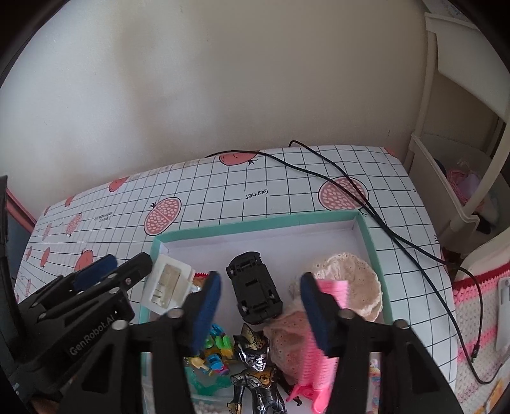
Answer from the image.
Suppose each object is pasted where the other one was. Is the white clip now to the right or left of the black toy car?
right

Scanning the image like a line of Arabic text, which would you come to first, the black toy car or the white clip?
the black toy car

